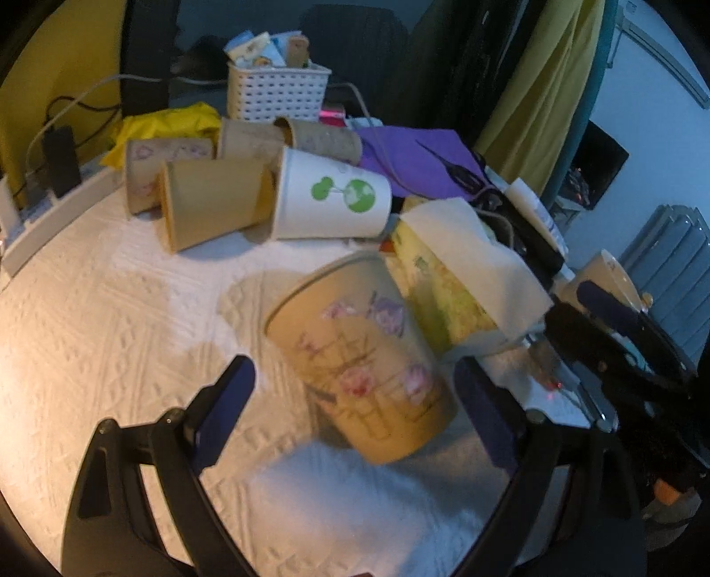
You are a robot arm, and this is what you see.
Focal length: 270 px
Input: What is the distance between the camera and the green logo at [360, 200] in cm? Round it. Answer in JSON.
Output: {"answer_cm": 18}
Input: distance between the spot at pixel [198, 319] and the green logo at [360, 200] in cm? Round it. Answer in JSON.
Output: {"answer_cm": 13}
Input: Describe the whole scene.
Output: A gripper with dark fingers is over a table with a pale, textured covering, and a floral paper cup is near its jaws. Behind it are more cups, a white basket, a power strip and other clutter. Yellow curtains and a pale blue wall are in the background.
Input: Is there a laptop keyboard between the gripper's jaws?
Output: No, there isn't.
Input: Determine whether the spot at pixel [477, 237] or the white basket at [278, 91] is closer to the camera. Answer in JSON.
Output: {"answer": "spot at pixel [477, 237]"}
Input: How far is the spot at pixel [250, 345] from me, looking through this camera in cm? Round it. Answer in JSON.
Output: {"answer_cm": 15}
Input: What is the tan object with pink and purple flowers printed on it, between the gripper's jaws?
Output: A paper cup
